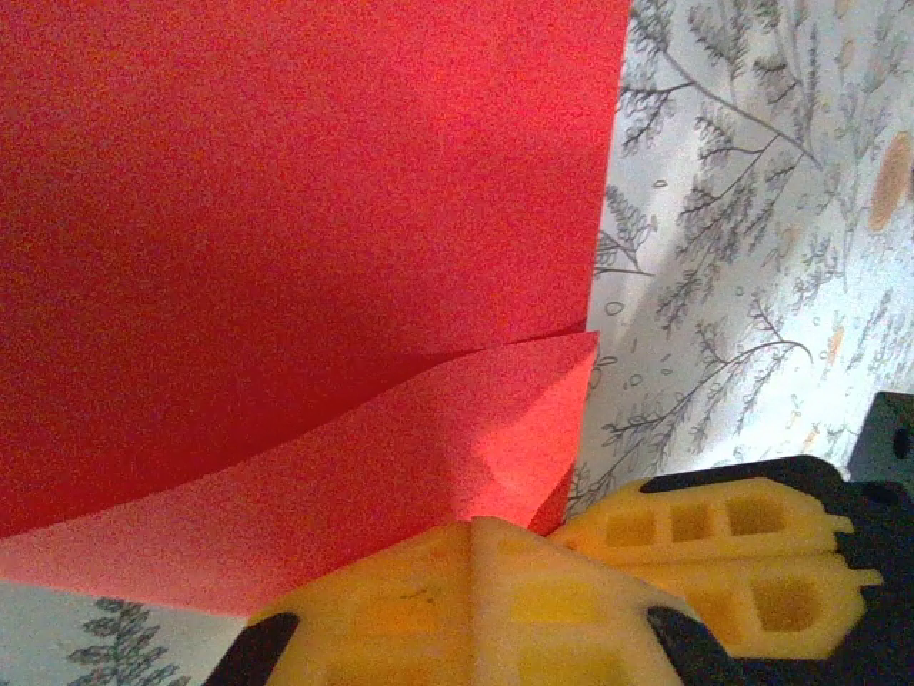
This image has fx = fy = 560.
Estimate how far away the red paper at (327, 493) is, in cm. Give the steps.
Real size ≈ 9.1 cm
Endpoints: (42, 584), (581, 413)
Size in pixels = √((581 - 42)² + (584 - 413)²) = 565 px
Depth = focal length · real size / size in pixels = 560 · 9.1 / 565 = 9.0 cm
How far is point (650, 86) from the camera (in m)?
0.105
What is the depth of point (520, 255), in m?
0.093
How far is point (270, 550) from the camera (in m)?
0.077
